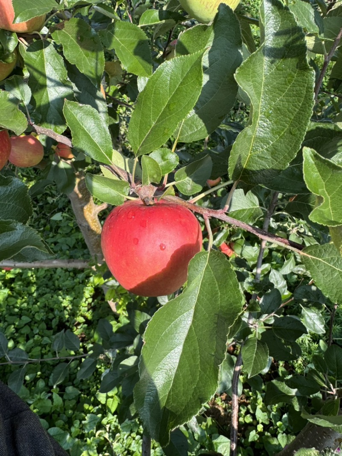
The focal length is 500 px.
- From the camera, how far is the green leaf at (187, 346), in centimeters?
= 32.7
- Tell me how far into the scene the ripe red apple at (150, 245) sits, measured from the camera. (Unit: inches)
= 14.3
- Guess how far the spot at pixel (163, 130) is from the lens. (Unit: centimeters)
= 33.7
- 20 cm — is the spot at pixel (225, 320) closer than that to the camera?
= no
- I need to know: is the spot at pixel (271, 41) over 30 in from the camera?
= no
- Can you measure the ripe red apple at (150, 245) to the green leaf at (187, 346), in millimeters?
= 78
